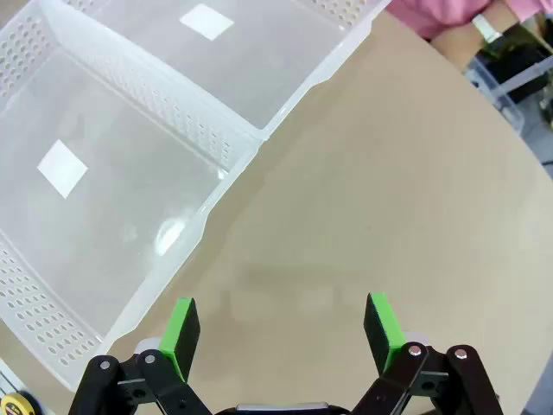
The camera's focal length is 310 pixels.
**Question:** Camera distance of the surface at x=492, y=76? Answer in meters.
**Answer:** 1.343 meters.

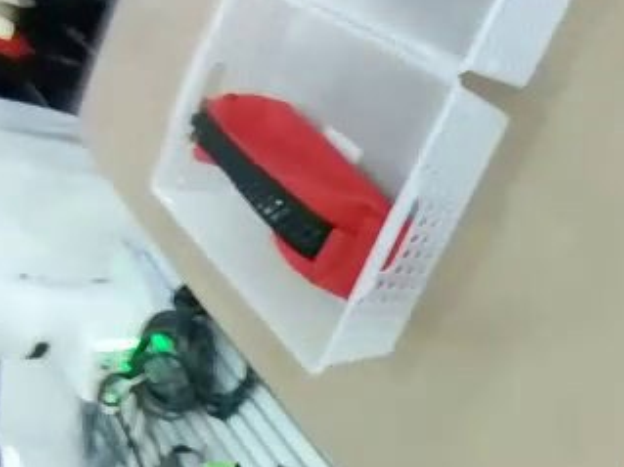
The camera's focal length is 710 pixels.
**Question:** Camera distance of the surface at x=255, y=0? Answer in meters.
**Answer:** 0.606 meters.

